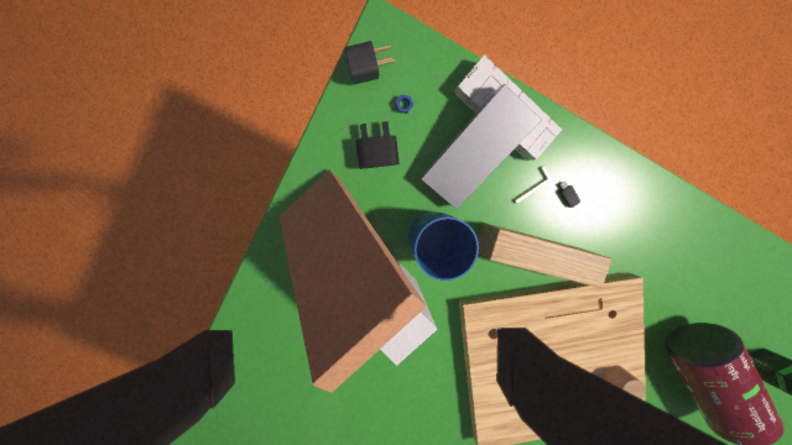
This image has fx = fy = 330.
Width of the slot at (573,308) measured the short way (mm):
14
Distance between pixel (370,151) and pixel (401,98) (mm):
64
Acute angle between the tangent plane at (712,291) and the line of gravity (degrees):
90
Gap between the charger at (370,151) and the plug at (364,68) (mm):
40
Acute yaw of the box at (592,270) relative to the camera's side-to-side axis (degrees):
15
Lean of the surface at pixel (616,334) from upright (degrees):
90
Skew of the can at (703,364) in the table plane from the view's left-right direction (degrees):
57
